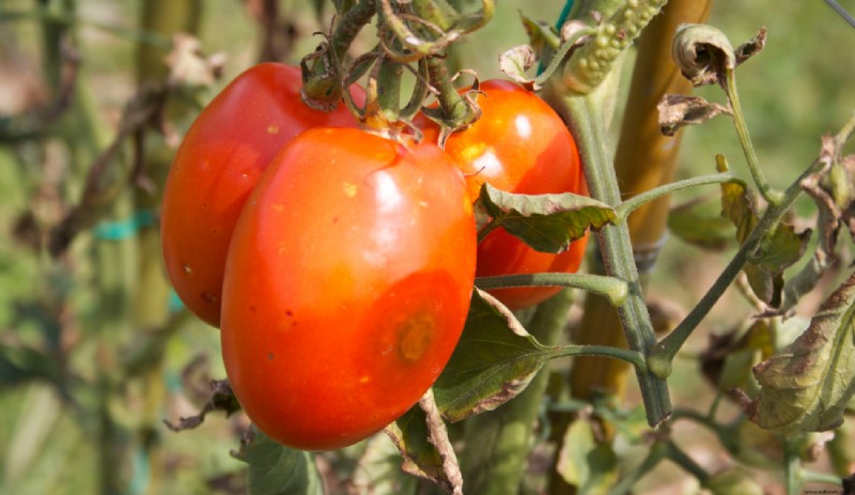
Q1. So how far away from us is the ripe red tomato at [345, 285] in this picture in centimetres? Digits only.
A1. 32.3

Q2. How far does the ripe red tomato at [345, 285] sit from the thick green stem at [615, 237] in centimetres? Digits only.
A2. 8.1

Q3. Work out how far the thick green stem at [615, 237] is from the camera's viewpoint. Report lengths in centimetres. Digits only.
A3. 37.2

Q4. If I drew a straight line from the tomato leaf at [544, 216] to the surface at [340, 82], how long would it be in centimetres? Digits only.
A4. 5.8

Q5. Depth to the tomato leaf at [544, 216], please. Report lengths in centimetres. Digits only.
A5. 34.9

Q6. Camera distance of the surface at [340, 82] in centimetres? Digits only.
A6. 35.7

